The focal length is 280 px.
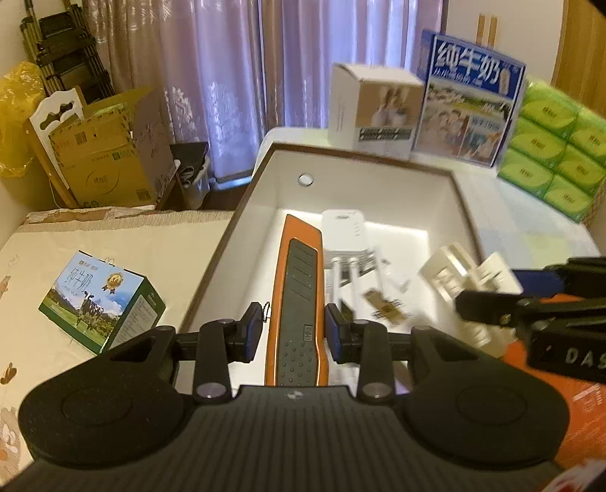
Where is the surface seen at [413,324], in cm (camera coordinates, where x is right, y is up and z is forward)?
(11.9, -8.4, 25.6)

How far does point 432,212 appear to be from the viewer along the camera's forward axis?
0.382 metres

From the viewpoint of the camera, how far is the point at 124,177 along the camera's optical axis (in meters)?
0.872

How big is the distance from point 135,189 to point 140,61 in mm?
876

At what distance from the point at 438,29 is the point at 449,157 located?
99.2 cm

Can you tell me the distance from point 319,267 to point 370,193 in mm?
251

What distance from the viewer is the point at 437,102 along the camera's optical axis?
0.488 metres

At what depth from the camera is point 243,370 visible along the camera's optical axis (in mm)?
274

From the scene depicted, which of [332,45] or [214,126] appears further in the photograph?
[214,126]

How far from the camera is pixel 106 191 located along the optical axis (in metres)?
0.900

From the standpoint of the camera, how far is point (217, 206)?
5.353 feet

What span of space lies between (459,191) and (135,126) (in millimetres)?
935

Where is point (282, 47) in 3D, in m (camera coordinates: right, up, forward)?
(-0.059, 0.917, 1.113)

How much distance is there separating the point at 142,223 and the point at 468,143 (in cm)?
96.7

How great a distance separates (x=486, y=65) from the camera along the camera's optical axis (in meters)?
0.390

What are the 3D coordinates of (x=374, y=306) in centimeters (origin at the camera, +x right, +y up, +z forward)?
(8.2, -6.9, 28.0)

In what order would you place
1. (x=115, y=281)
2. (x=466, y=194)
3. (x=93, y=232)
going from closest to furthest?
(x=466, y=194) → (x=115, y=281) → (x=93, y=232)

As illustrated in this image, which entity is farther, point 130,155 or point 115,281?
point 130,155

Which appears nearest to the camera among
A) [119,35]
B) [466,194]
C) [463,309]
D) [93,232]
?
[463,309]

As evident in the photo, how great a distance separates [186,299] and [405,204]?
54.1 centimetres

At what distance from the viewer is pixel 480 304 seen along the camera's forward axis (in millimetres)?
136

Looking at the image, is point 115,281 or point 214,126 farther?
point 214,126

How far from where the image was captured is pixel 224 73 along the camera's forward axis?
1268 millimetres
